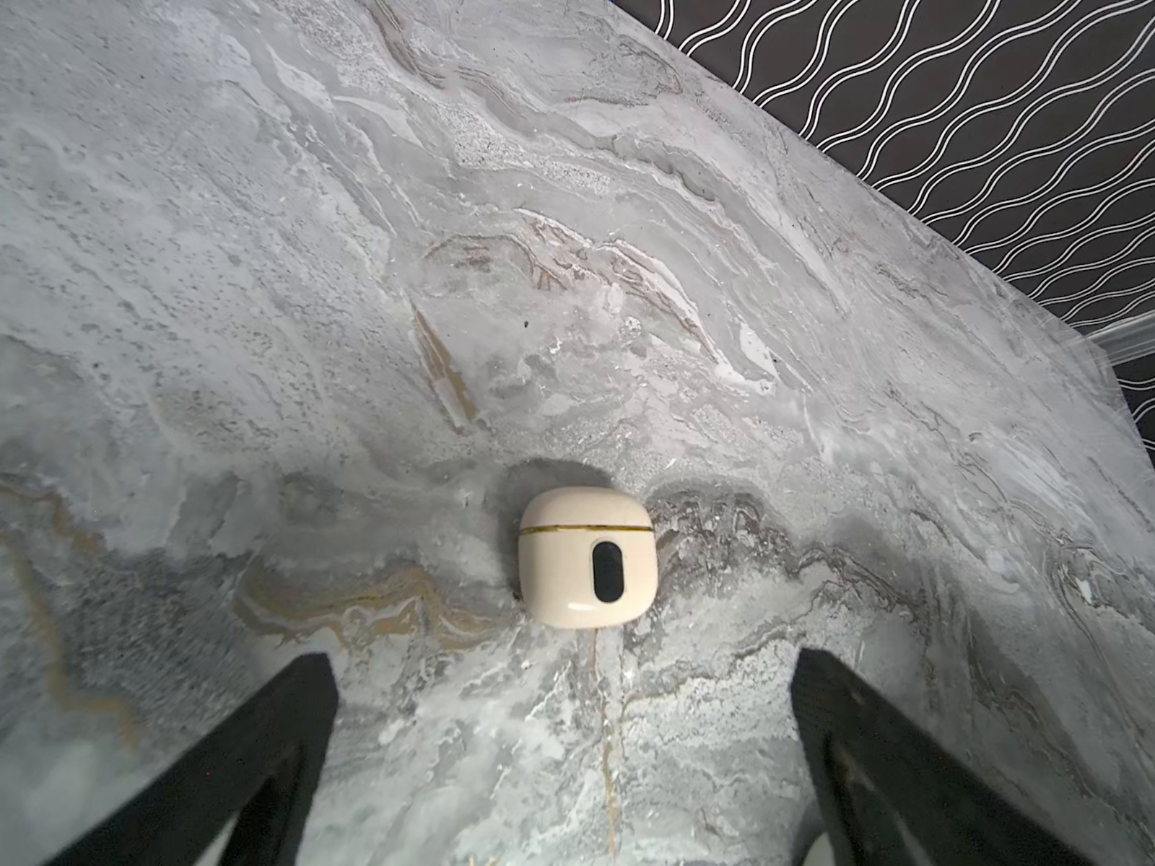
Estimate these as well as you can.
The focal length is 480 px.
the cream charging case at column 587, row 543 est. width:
0.051 meters
